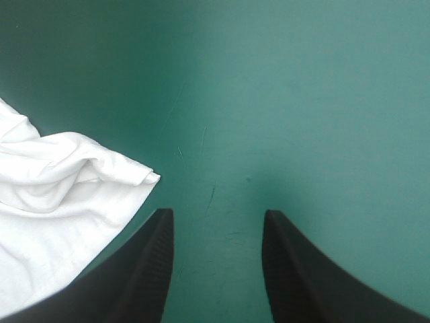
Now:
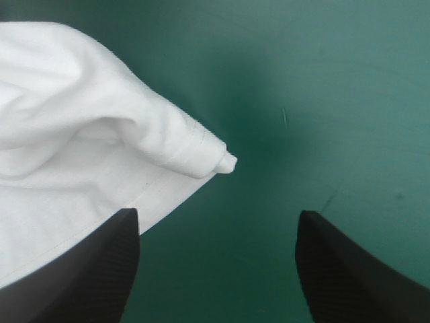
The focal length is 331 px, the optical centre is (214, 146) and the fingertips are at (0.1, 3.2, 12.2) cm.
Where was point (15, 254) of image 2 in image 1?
[52, 262]
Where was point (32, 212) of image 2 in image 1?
[60, 232]
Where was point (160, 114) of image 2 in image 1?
[111, 156]
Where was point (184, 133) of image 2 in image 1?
[125, 164]
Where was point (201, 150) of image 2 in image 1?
[136, 171]
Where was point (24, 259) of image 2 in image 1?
[57, 264]
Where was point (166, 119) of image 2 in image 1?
[115, 158]
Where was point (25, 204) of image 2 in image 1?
[56, 228]
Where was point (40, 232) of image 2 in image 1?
[65, 244]
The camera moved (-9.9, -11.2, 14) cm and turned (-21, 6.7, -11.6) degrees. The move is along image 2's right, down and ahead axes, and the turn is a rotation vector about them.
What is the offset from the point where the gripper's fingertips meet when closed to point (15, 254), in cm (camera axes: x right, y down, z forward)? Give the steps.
Match in image 1: (52, 262)
Lens distortion: small
Without the rotation = (52, 262) rotated by (21, -6.7, 11.6) degrees = (0, 101)
Disparity in y = 101 - 254 = -153 px
Pixels from centre = 101 - 146 = -45 px
Depth = (focal length · move down - pixels from centre · move ahead) / disparity = (331 · (-11.2) - (-45) · 14) / (-153) = (-3707.2 - (-630)) / (-153) = -3077.2 / (-153) = 20.1 cm
Right of the camera ≈ -11.9 cm
Down from the camera ≈ 6.5 cm
From the fingertips = (right, down, depth) - fingertips = (-11.9, 6.5, 20.1) - (0.1, 3.2, 12.2) = (-12.0, 3.3, 7.9) cm
Between the fingers? no
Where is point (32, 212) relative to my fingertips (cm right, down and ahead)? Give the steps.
Match in image 1: (60, 232)
Lens distortion: small
Without the rotation = (60, 232) rotated by (21, -6.7, 11.6) degrees = (9, 72)
Disparity in y = 72 - 212 = -140 px
Pixels from centre = 72 - 146 = -74 px
Depth = (focal length · move down - pixels from centre · move ahead) / disparity = (331 · (-11.2) - (-74) · 14) / (-140) = (-3707.2 - (-1036)) / (-140) = -2671.2 / (-140) = 19.1 cm
Right of the camera ≈ -10.3 cm
Down from the camera ≈ 3.8 cm
From the fingertips = (right, down, depth) - fingertips = (-10.3, 3.8, 19.1) - (0.1, 3.2, 12.2) = (-10.4, 0.6, 6.9) cm
Between the fingers? no
